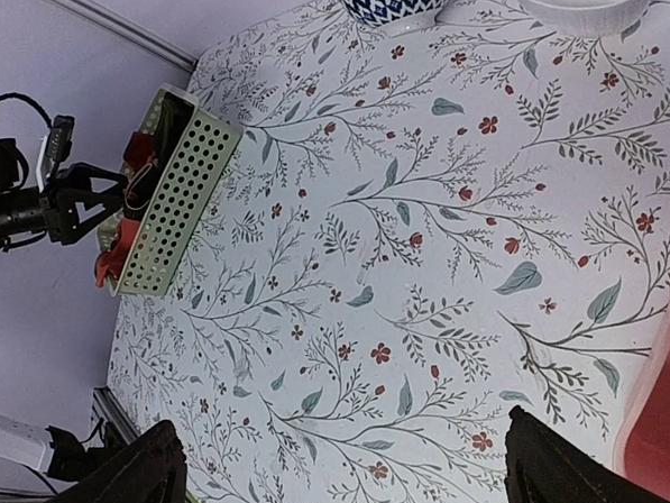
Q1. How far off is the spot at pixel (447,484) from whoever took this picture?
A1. 23.2 centimeters

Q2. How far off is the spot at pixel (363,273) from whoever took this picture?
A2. 32.1 centimeters

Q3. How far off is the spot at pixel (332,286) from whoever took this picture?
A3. 33.9 centimeters

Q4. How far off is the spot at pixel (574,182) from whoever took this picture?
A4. 22.6 centimeters

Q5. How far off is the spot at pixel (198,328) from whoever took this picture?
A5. 45.9 centimeters

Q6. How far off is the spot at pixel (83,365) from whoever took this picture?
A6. 66.3 centimeters

